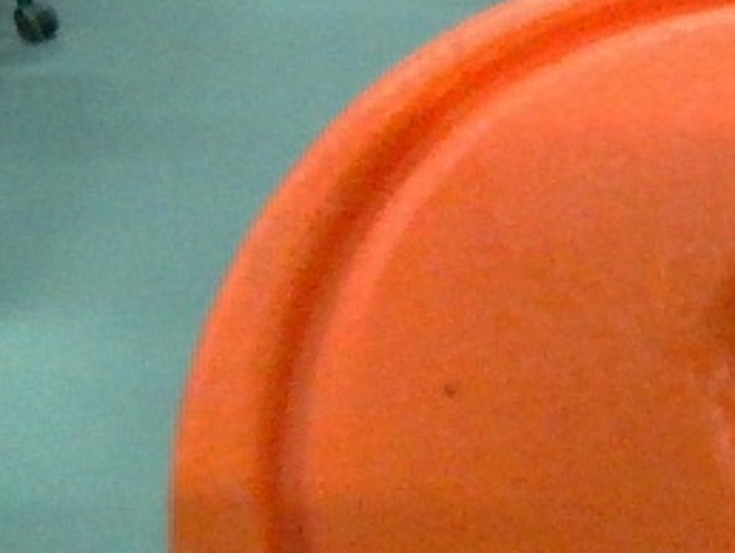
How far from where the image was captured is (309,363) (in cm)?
7.6

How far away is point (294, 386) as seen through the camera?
7.6cm

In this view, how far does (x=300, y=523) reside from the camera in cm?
7.3

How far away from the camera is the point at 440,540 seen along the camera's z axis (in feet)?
0.233

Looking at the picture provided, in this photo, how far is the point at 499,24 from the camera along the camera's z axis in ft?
0.258

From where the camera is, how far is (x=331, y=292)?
0.251 ft

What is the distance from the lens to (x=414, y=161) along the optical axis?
7.7cm

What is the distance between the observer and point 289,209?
0.079 meters
